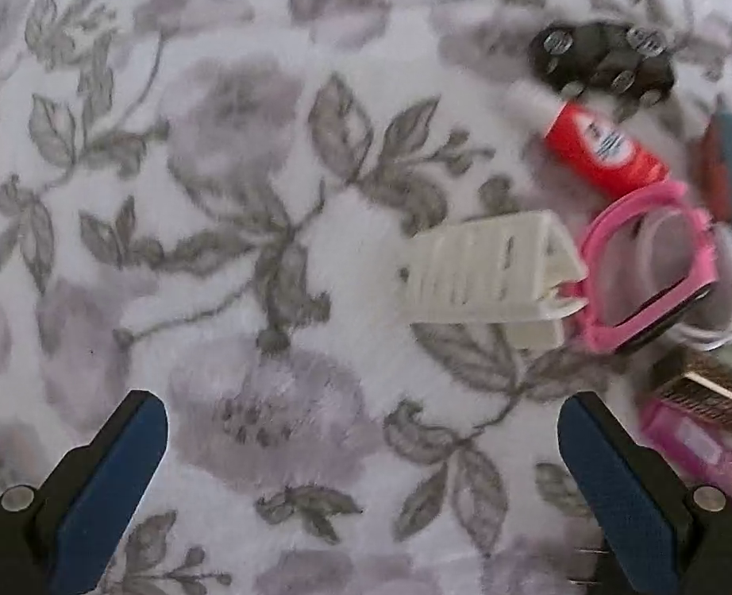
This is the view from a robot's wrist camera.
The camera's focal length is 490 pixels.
Could you figure out which of the white clip seen at <487, 273> and pixel <610, 48> is farther away?
=> pixel <610, 48>
More than 10 cm between the camera and pixel <592, 172>?
=> yes
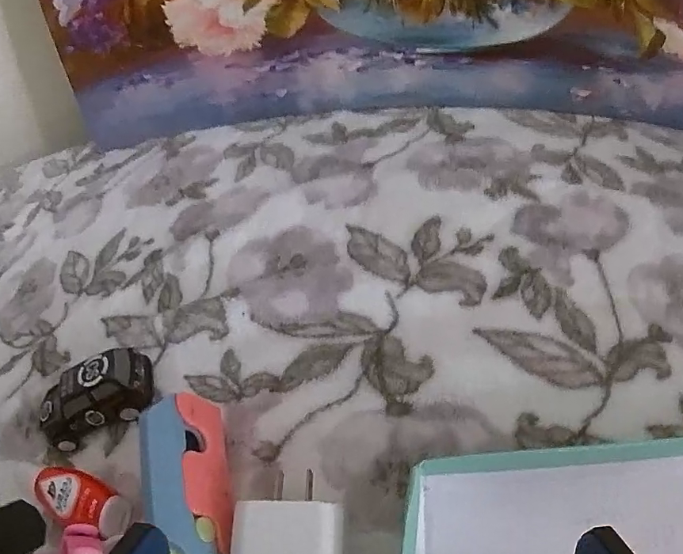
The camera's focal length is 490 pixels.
Could you figure out which of pixel <154, 115> and the teal-rimmed tray seen at <637, 453> is farther away?
=> pixel <154, 115>
More than 7.2 cm between the camera and pixel <162, 459>?
=> yes
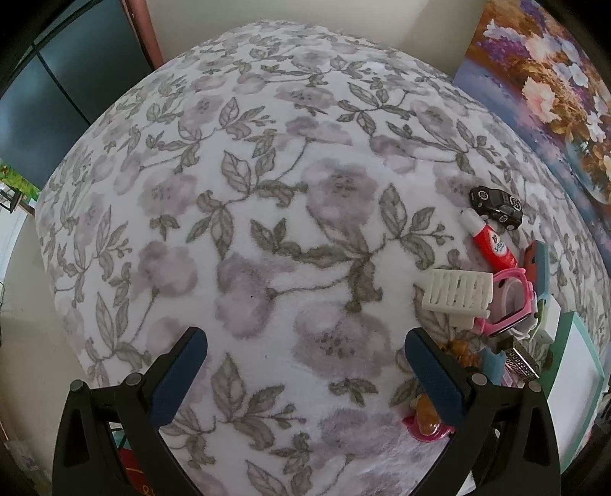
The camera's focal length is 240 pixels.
More than 34 cm between the camera and the car seen at <496, 202>?
=> no
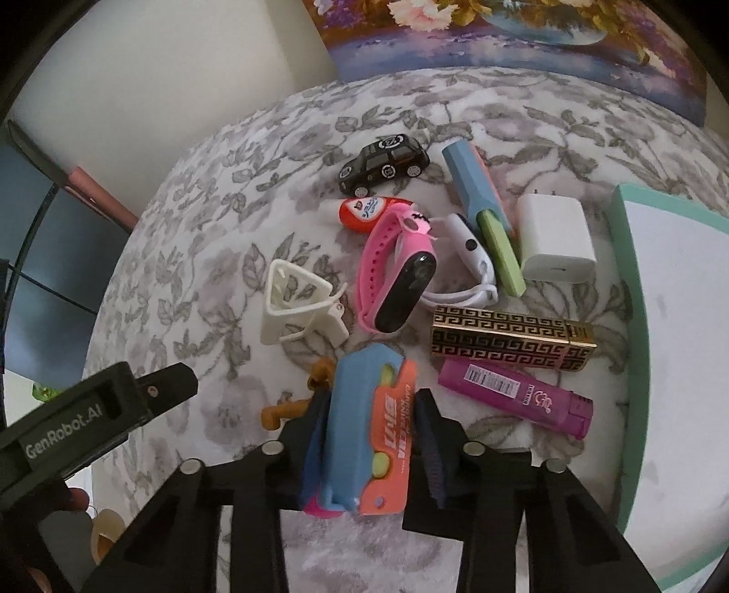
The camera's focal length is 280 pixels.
More than 40 cm between the camera and the black toy car seen at <385, 163>?
=> no
